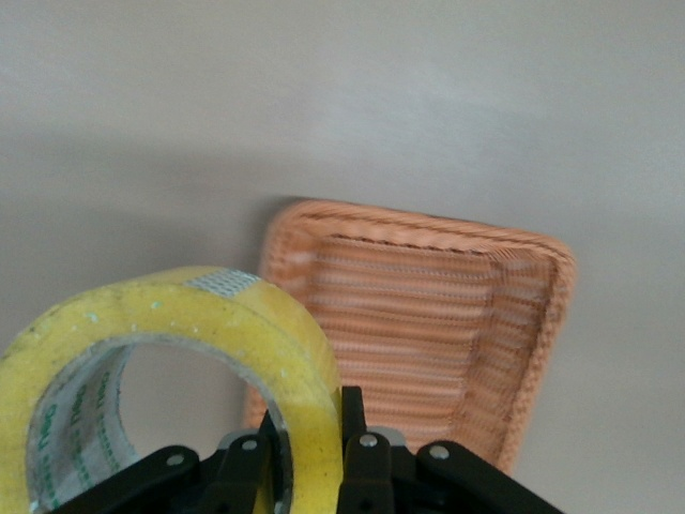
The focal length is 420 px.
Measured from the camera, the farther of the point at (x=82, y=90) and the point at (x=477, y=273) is the point at (x=477, y=273).
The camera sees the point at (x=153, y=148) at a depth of 0.324 meters.
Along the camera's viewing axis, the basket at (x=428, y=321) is 0.380 meters out.
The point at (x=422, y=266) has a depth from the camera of 0.364 meters.
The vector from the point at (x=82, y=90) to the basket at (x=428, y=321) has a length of 0.338 meters.
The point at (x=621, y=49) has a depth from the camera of 0.333 meters.
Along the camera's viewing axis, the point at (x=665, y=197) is 0.371 meters out.
